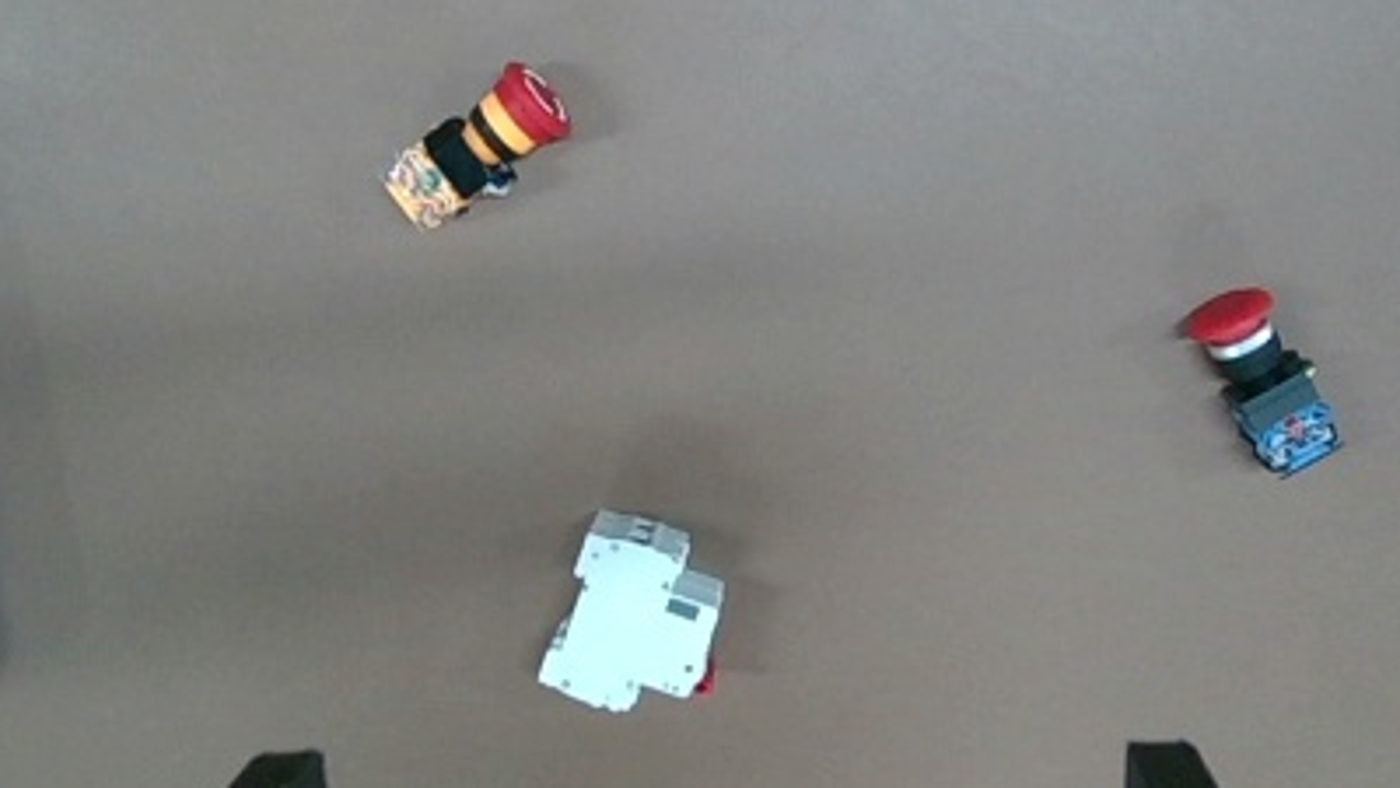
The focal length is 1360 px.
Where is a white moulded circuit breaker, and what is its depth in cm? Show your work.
Position in the image: (642, 625)
Edge pixels: (615, 709), (675, 529)
Apparent size = √((675 − 615)² + (709 − 529)²) = 190 px
True size ≈ 8.2 cm
Distance = focal length × true size / apparent size = 1360 × 8.2 / 190 = 58.7 cm
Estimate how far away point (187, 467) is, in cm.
61.6
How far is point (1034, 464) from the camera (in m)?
0.614
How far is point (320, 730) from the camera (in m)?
0.634
